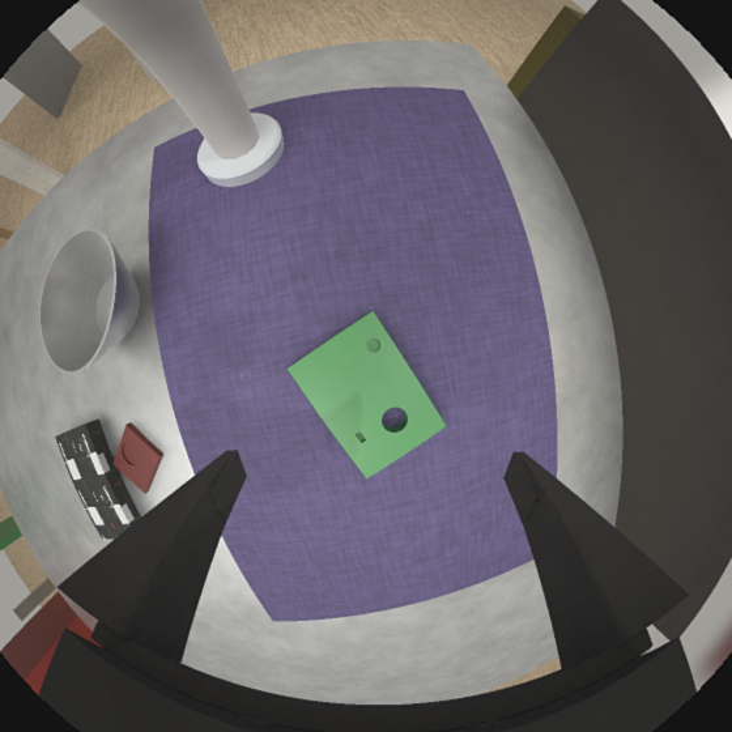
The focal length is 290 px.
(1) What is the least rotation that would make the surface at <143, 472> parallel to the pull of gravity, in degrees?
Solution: 90
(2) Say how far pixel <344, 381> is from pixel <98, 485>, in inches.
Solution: 12.6
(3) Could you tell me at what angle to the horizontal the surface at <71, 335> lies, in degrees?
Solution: 65
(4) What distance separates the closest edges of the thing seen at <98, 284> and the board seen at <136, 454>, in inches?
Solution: 3.1
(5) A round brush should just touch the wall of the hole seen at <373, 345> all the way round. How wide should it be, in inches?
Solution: 0.5
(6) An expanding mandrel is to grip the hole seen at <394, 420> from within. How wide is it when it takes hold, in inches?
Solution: 0.9
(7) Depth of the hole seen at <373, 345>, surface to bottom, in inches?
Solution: 0.2
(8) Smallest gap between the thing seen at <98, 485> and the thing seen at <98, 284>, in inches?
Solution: 3.1
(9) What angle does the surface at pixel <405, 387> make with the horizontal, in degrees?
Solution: 0
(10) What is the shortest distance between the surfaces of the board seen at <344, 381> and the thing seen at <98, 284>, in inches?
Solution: 6.1
